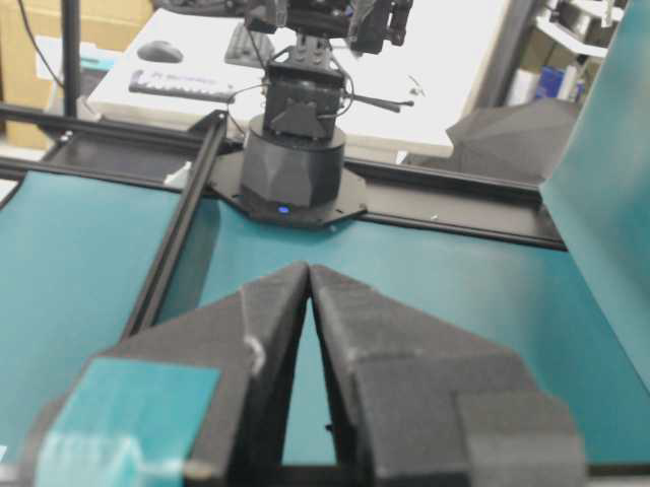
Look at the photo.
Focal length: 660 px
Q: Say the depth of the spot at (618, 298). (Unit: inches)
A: Approximately 28.5 in.
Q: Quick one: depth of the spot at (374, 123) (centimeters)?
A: Approximately 124.1 cm.
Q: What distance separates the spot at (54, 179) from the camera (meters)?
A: Approximately 0.789 m.
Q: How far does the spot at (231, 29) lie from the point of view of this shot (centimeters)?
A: Approximately 159.4 cm.
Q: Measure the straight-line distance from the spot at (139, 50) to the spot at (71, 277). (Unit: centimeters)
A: Approximately 80.9 cm.
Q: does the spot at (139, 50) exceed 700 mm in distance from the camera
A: Yep.
